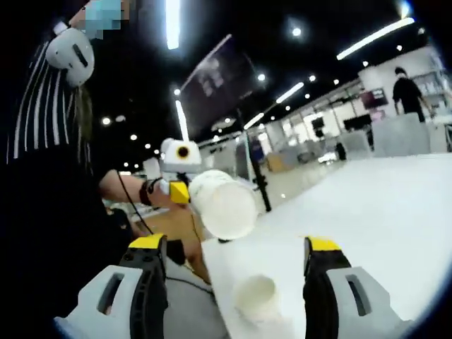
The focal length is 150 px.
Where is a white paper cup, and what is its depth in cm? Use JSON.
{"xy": [223, 201], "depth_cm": 12.9}
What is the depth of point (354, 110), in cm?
347.8
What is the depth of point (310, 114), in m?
4.770
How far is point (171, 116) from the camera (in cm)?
370.2
